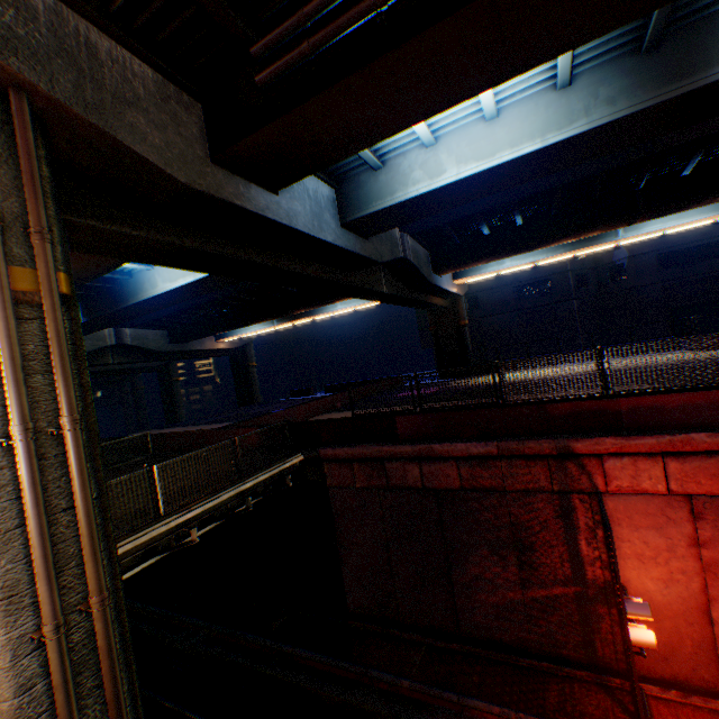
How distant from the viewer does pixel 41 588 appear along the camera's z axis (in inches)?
180

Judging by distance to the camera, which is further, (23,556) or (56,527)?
(56,527)

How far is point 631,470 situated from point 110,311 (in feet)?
76.2

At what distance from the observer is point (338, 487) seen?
12.7 meters

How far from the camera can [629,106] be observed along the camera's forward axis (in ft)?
28.4

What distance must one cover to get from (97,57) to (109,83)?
37cm

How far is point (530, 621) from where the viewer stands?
33.1 feet

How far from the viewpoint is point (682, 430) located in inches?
325

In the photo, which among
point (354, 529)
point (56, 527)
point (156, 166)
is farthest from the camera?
point (354, 529)

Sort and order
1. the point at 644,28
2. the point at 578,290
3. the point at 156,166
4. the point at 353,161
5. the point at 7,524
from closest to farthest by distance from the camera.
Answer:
the point at 7,524
the point at 156,166
the point at 644,28
the point at 353,161
the point at 578,290

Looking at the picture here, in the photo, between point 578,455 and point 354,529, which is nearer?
point 578,455

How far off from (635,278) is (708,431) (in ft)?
111

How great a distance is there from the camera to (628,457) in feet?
28.6

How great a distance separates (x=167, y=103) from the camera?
6945 mm

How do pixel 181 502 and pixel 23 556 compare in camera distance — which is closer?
pixel 23 556

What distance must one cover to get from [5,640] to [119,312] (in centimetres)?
1861

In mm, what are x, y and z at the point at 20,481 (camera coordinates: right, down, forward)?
(-4494, 1617, 4770)

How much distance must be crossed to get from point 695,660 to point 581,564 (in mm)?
2875

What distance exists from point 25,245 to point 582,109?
39.6 feet

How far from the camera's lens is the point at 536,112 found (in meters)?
9.55

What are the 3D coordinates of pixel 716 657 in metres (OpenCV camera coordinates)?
(8.21, 6.86, 8.27)

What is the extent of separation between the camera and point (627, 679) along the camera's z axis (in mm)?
8992

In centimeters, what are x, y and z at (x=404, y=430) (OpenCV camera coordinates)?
(147, 230, 1160)
